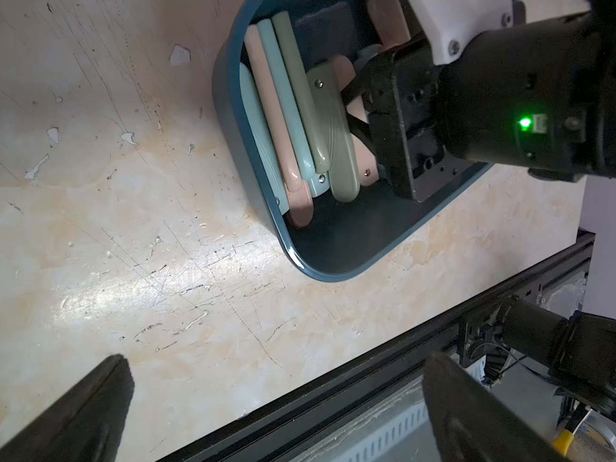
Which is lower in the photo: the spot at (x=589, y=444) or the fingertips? The spot at (x=589, y=444) is lower in the photo.
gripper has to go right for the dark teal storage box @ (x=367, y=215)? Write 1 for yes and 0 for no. 1
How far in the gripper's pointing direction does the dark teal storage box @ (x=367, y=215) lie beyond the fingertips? That'd be 144 millimeters.
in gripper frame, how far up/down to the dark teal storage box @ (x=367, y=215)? Shift 28 millimeters down.
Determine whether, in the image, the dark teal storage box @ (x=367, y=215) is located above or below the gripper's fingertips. In the image, the dark teal storage box @ (x=367, y=215) is above the gripper's fingertips.
